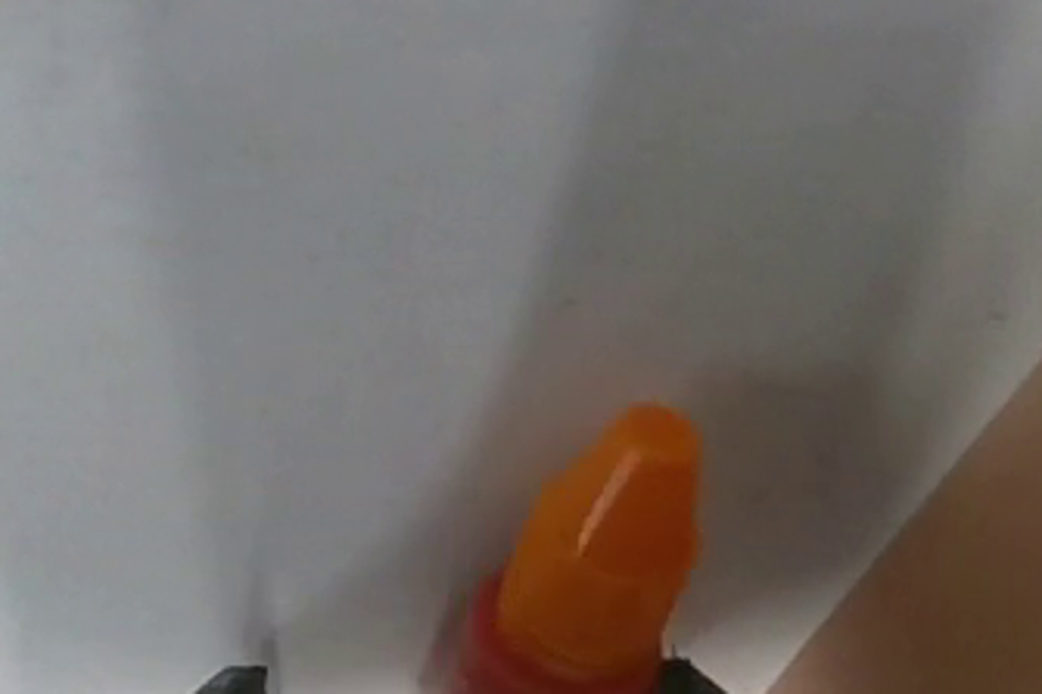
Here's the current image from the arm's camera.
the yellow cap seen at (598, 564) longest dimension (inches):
1.2
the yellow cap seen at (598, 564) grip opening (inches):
0.7
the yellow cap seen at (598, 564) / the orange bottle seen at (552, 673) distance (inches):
0.6
